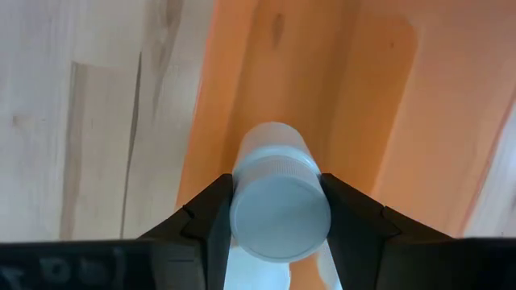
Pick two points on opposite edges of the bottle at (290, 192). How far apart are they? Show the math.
Actual size ≈ 3.2 cm
Opposite edges: (233, 189), (325, 195)
Size in the image = √((325 − 233)² + (195 − 189)²) = 92 px
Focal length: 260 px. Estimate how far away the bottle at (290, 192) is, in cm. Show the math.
Depth = focal length × actual size / size in the image = 260 × 3.2 / 92 = 9.0 cm
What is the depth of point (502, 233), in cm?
19.1
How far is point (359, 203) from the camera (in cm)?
7.8
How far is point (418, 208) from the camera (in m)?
0.19
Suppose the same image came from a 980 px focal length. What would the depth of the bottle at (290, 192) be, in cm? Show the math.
Depth = focal length × actual size / size in the image = 980 × 3.2 / 92 = 34.1 cm
